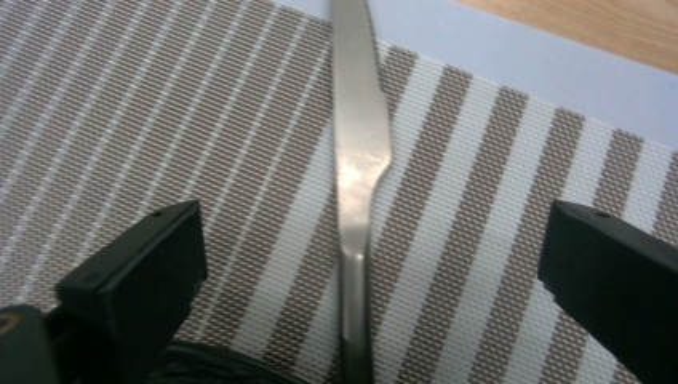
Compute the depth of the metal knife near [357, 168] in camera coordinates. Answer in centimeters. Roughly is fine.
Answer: Approximately 14 cm.
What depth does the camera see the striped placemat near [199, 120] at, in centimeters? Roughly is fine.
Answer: 15 cm, roughly.
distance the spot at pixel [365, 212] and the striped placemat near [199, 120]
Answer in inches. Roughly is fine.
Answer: Approximately 3 in.
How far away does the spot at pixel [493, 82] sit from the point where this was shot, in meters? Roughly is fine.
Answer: The depth is 0.15 m.
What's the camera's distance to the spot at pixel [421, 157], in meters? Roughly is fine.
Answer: 0.15 m.
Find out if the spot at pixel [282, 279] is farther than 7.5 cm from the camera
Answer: yes
